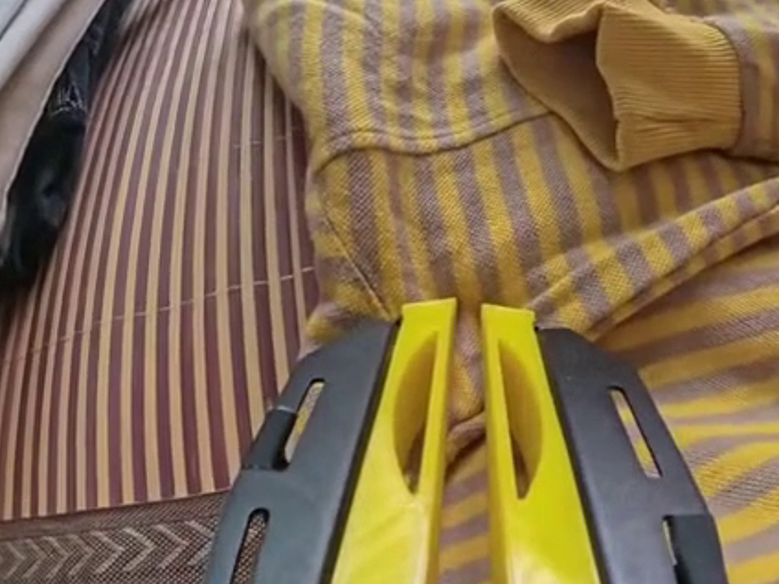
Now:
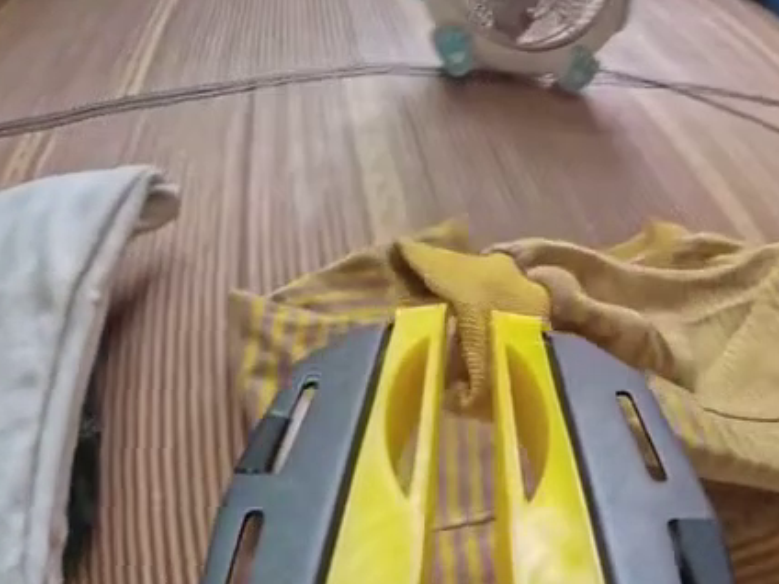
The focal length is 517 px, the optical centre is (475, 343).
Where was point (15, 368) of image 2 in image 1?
out of view
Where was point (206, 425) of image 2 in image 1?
[230, 81]
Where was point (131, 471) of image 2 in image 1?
[123, 150]
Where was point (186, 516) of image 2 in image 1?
[185, 184]
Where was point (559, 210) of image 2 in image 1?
out of view
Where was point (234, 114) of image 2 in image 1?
out of view
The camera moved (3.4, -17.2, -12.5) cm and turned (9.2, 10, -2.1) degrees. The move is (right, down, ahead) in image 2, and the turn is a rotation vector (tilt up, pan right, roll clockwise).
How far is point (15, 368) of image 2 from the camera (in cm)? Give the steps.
In image 1: out of view, so can't triangulate
Depth by eye: about 25.9 cm
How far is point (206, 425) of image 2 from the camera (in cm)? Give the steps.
In image 1: (230, 81)
Lens distortion: too large to triangulate
Depth by eye: about 36.3 cm
